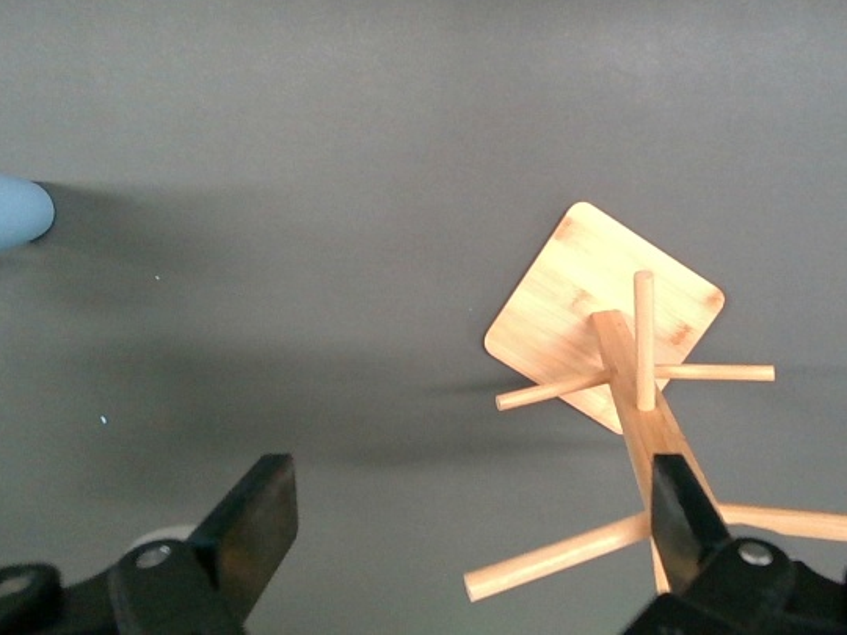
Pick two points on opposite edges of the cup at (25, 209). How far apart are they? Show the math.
Real size ≈ 5.5 cm
Endpoints: (25, 181), (25, 243)
Apparent size = 243 - 181 = 62 px
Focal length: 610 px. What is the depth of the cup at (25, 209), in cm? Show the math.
Distance = focal length × real size / apparent size = 610 × 5.5 / 62 = 54.1 cm
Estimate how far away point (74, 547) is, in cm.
61.0
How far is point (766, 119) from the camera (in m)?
0.519
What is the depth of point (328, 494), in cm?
58.8
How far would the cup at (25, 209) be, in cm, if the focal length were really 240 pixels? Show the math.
Distance = focal length × real size / apparent size = 240 × 5.5 / 62 = 21.3 cm
